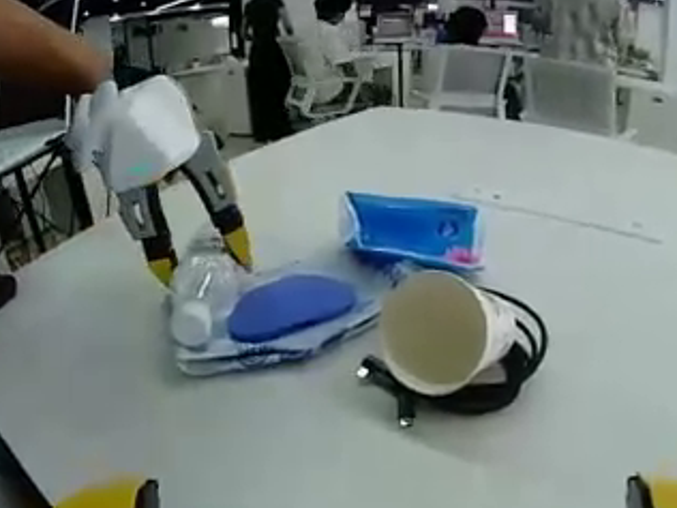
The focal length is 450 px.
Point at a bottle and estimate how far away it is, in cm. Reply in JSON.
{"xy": [204, 288], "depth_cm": 33.5}
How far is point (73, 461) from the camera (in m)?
0.235
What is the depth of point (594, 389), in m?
0.298
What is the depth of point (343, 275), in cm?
43.1
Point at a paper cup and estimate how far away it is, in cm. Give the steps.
Pixel: (448, 331)
Opposite edges: (398, 288), (481, 371)
Size in pixels = sqrt((481 - 398)^2 + (371 - 288)^2) = 117 px
Actual size ≈ 7.0 cm
Depth = focal length * actual size / size in pixels = 450 * 7.0 / 117 = 26.9 cm
